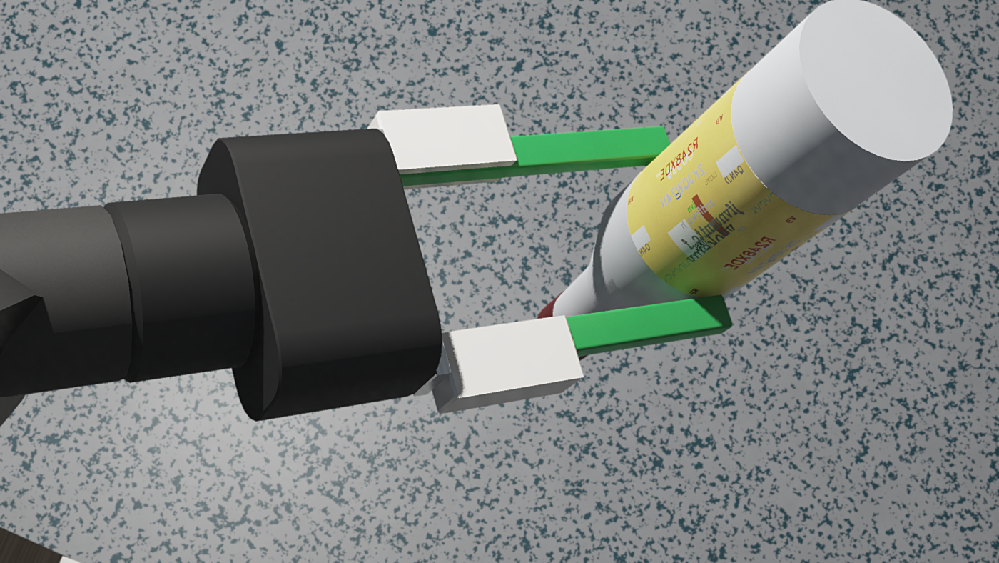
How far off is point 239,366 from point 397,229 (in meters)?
0.070

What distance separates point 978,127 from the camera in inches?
79.28

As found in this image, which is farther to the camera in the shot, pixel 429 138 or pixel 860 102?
pixel 429 138

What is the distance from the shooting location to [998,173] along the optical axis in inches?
78.53

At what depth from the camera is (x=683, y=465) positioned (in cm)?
182.9

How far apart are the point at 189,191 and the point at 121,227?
150.1 cm

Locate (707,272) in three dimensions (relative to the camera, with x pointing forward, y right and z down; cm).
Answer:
(50.7, 7.7, -0.3)

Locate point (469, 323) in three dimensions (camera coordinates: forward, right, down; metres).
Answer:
(1.860, -0.041, 0.057)

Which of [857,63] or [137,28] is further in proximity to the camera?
[137,28]

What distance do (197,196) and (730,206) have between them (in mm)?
181

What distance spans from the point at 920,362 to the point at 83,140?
119.9 cm

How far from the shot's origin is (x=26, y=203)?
185.3 centimetres

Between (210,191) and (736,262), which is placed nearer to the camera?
(210,191)

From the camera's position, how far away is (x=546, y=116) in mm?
1958

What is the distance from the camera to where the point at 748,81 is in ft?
1.513

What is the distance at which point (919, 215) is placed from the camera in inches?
77.34

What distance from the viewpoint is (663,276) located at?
1.704ft
